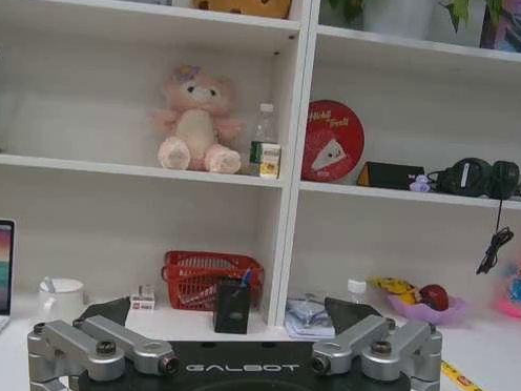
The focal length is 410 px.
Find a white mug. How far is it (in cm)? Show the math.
Pixel: (60, 294)
Edge pixels: (40, 300), (83, 300)
Size in the image = 83 − 40 = 43 px
Real size ≈ 8.2 cm
Depth = focal length × real size / size in the image = 410 × 8.2 / 43 = 78.2 cm
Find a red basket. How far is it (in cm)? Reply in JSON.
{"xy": [190, 273], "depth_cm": 100.2}
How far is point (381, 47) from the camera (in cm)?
95.6
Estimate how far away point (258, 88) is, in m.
1.143
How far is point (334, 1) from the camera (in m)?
1.005
